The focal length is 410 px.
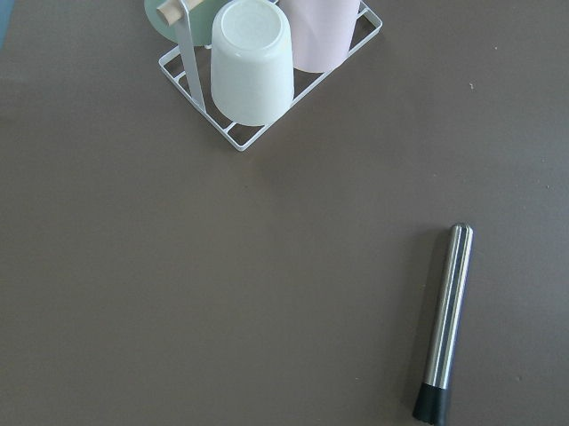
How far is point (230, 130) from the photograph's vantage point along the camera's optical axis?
0.455m

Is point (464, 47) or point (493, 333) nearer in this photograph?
point (493, 333)

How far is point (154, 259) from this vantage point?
42.5cm

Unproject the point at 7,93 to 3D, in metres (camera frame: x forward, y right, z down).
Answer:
(0.438, -0.295, -0.130)

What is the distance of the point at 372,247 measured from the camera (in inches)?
17.74

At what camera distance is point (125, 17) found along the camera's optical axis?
467 mm

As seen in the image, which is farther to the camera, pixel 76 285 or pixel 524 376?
pixel 524 376

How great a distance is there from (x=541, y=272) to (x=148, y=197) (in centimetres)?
44.3

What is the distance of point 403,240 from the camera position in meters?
0.456

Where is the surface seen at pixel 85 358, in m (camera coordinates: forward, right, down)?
(0.402, -0.194, 0.139)

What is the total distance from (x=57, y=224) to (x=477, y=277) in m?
0.451

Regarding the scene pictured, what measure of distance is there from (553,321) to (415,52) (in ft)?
1.138

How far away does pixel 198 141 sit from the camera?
0.451m

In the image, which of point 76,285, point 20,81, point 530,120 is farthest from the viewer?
point 530,120

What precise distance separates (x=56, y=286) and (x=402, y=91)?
1.414ft

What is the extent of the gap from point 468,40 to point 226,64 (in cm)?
34.9

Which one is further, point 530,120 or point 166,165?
point 530,120

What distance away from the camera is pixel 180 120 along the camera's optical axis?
0.453 metres

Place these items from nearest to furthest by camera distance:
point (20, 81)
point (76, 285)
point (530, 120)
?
1. point (76, 285)
2. point (20, 81)
3. point (530, 120)

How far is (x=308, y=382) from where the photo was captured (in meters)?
0.420

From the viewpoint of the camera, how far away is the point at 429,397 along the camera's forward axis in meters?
0.411

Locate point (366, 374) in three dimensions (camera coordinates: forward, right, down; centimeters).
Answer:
(42.7, 8.4, 16.5)

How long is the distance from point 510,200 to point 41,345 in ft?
1.717
